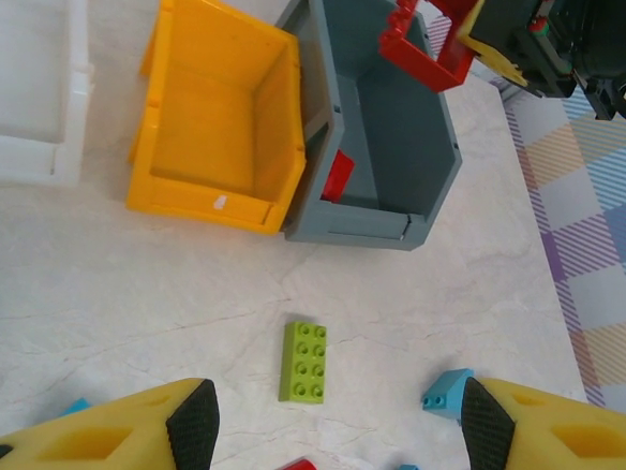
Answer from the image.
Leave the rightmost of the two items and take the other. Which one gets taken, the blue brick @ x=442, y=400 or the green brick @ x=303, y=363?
the green brick

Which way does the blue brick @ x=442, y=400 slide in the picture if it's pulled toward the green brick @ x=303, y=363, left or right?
left

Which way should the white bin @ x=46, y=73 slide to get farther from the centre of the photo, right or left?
left

